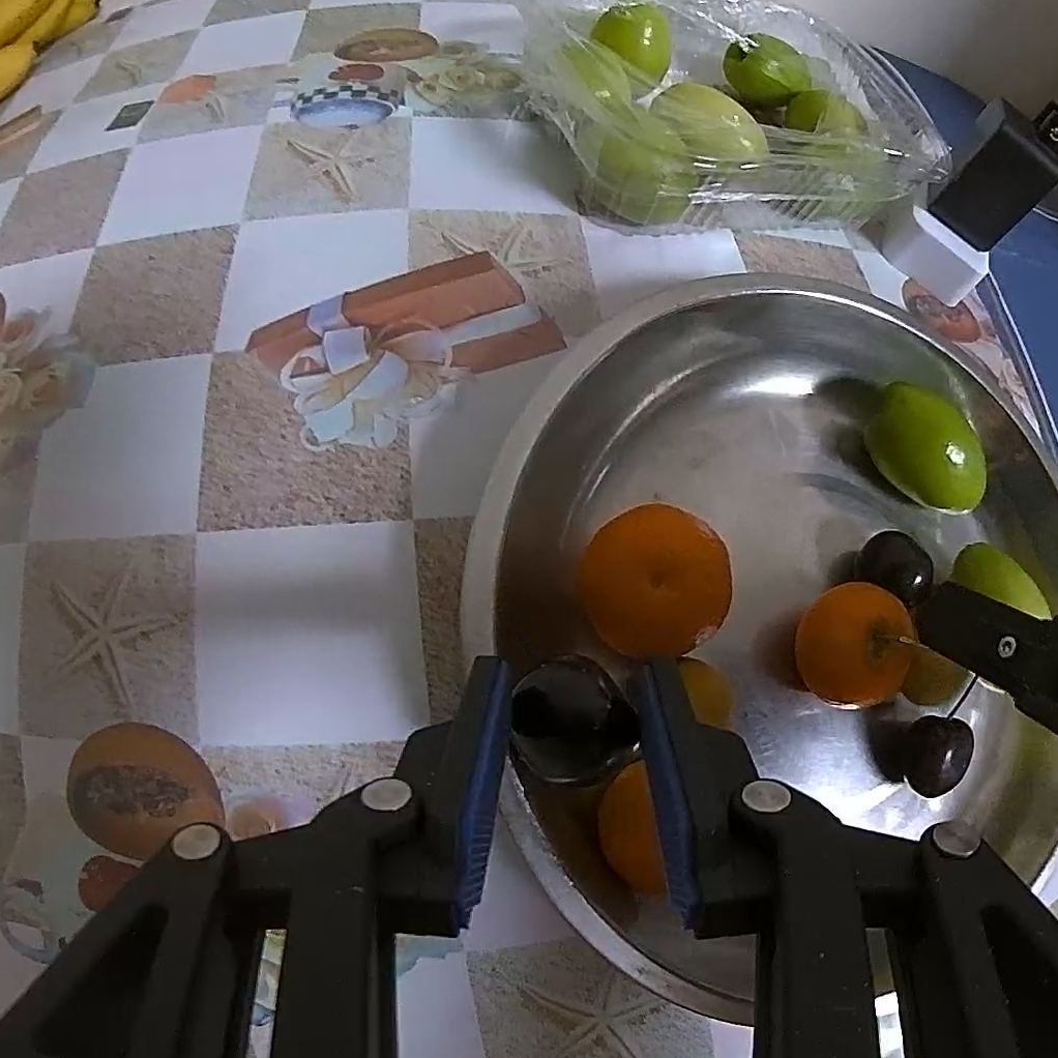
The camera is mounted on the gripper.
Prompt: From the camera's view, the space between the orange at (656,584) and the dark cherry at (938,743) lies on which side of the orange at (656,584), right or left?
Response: right

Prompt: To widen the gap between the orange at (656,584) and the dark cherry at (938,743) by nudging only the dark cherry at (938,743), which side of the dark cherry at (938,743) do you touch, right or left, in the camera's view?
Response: left

